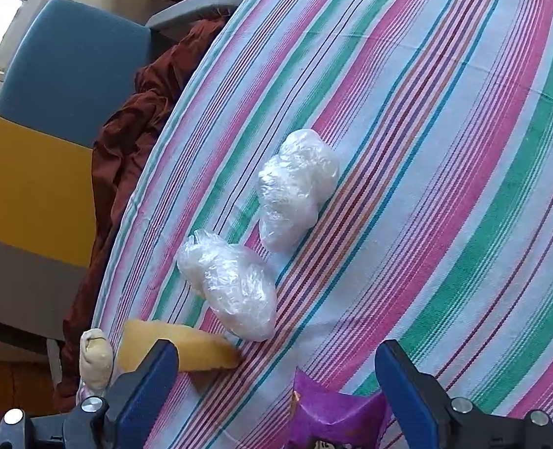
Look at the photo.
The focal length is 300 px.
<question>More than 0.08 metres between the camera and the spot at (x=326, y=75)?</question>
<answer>yes</answer>
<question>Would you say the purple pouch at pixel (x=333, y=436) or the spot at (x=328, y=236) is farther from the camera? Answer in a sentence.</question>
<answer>Looking at the purple pouch at pixel (x=333, y=436) and the spot at (x=328, y=236), the one further back is the spot at (x=328, y=236).</answer>
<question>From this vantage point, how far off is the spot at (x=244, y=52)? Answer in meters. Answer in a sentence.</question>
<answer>The picture puts the spot at (x=244, y=52) at a depth of 0.263 metres.</answer>
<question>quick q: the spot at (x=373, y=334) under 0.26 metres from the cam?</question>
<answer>yes</answer>
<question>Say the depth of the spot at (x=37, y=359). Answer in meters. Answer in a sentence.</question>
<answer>The estimated depth of the spot at (x=37, y=359) from the camera is 1.116 metres.</answer>
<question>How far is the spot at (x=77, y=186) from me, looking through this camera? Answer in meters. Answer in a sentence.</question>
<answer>The spot at (x=77, y=186) lies at roughly 0.730 metres from the camera.</answer>
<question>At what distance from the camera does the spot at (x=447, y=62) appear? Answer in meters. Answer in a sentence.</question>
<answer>From the viewpoint of this photo, the spot at (x=447, y=62) is 0.133 metres away.</answer>
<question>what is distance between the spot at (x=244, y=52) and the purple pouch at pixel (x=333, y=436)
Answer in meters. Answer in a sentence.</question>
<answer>From the spot at (x=244, y=52) to the purple pouch at pixel (x=333, y=436) it is 0.308 metres.</answer>
